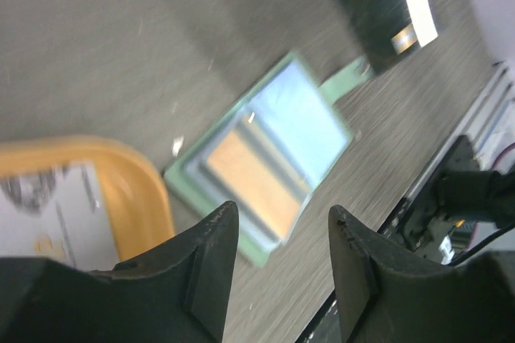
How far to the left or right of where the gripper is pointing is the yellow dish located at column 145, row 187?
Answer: Left: 8.4 cm.
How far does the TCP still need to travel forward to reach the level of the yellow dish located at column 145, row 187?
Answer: 3.2 cm.
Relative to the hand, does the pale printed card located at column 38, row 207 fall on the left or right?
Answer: Left.
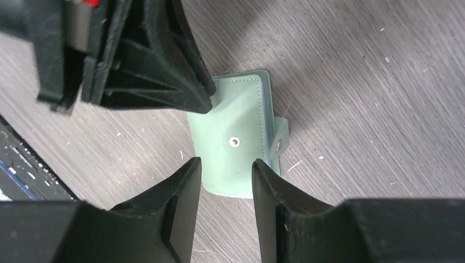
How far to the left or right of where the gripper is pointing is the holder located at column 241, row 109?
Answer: Right: 1.3 cm.
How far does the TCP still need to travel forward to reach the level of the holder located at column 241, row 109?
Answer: 5.4 cm.
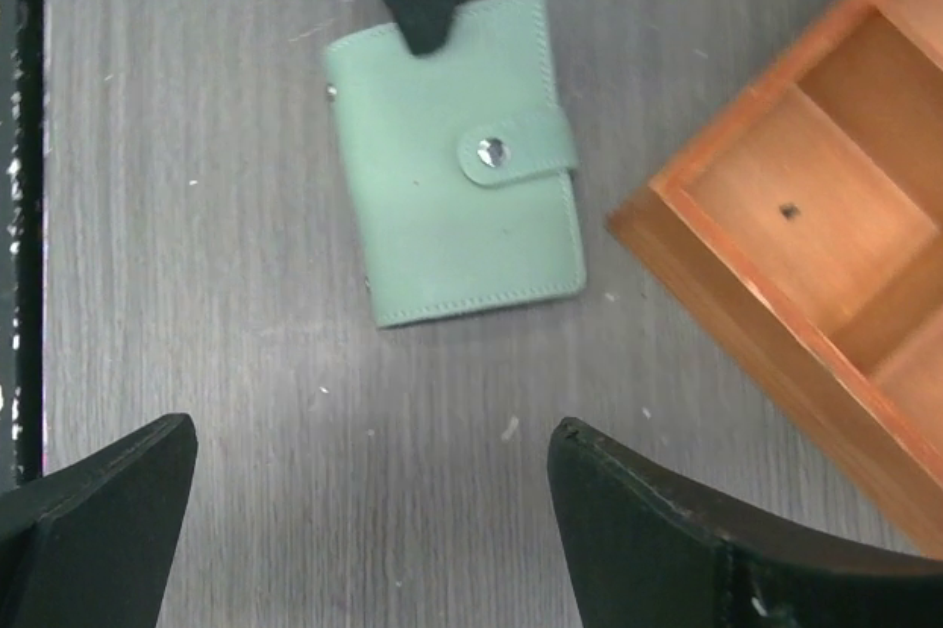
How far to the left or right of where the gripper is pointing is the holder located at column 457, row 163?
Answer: Right: 3.1 cm.
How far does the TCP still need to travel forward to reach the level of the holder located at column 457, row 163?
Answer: 11.5 cm.
